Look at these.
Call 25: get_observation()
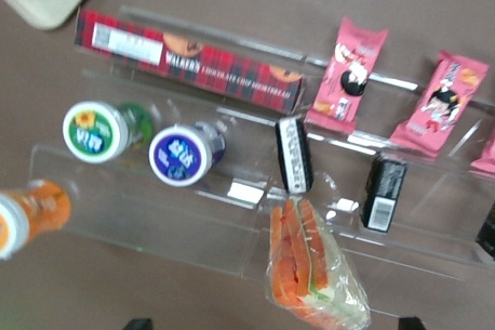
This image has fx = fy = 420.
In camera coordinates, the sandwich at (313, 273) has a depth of 315 millimeters.
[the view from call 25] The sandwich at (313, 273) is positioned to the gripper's right.
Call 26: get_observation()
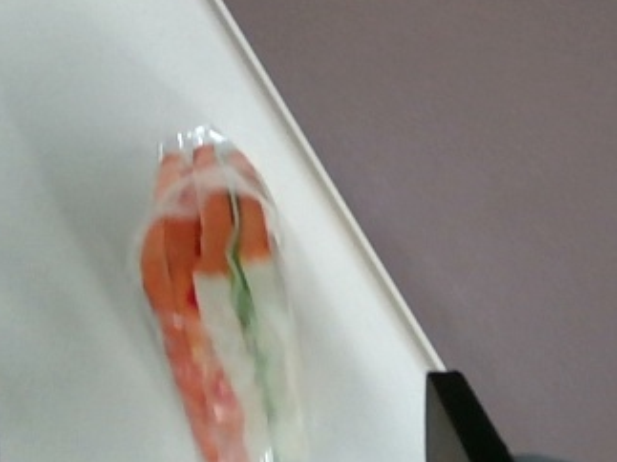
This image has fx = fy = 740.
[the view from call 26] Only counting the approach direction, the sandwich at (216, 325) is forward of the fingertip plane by 101 millimeters.
